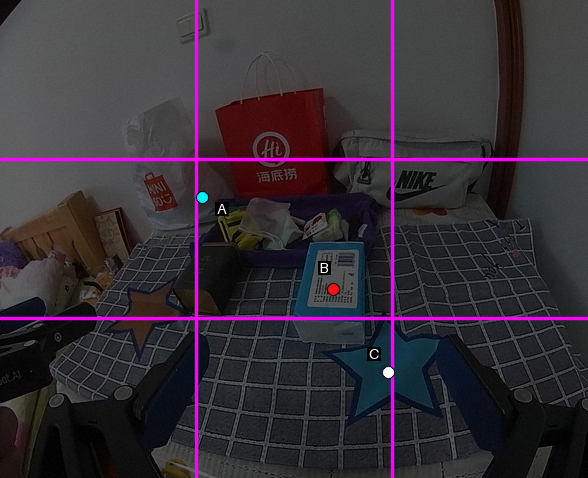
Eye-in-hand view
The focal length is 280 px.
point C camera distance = 30 centimeters.
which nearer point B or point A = Point B.
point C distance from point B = 13 centimeters.
